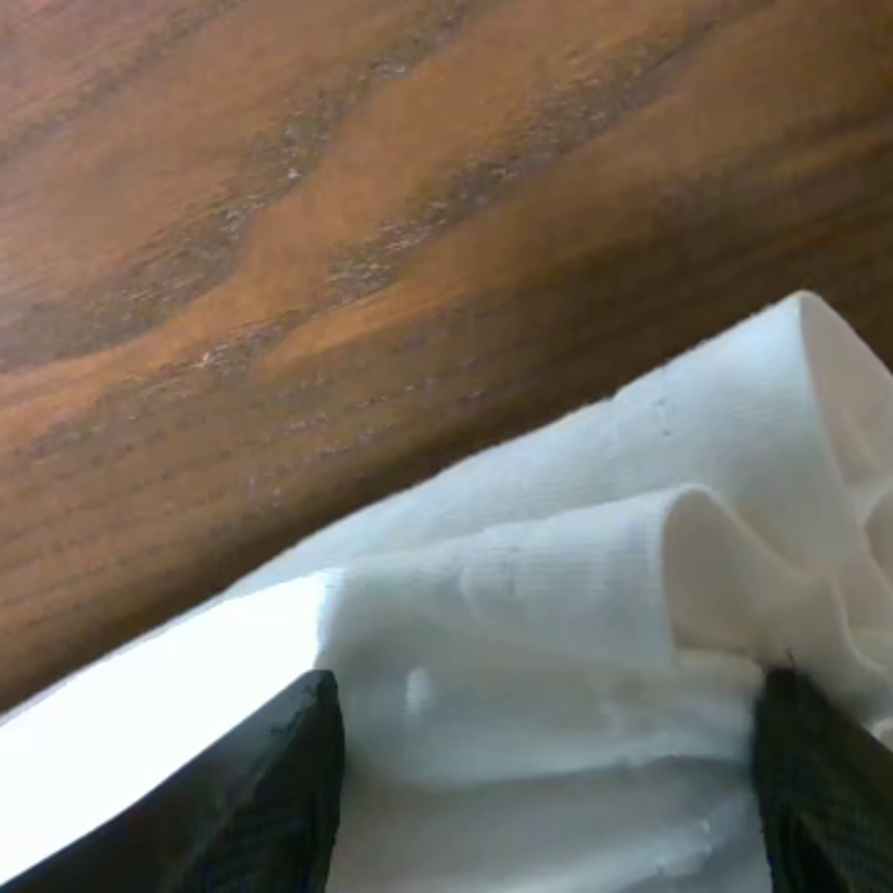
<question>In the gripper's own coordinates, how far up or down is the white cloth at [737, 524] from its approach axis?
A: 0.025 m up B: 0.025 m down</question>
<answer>A</answer>
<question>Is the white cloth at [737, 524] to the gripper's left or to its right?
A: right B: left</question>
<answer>A</answer>
